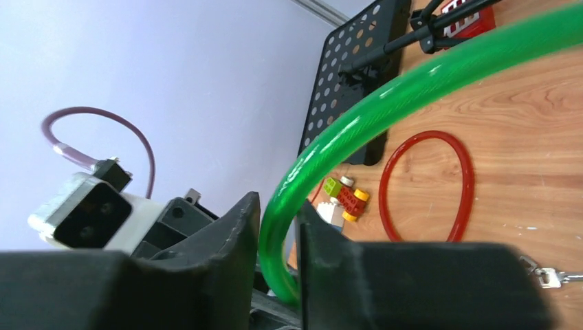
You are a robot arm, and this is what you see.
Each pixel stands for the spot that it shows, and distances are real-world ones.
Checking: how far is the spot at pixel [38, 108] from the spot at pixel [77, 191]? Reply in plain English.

Estimated: 60.1cm.

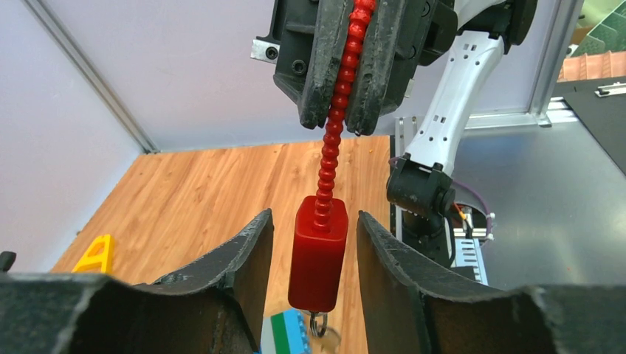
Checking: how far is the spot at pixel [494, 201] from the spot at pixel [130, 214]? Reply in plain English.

Estimated: 77.3cm.

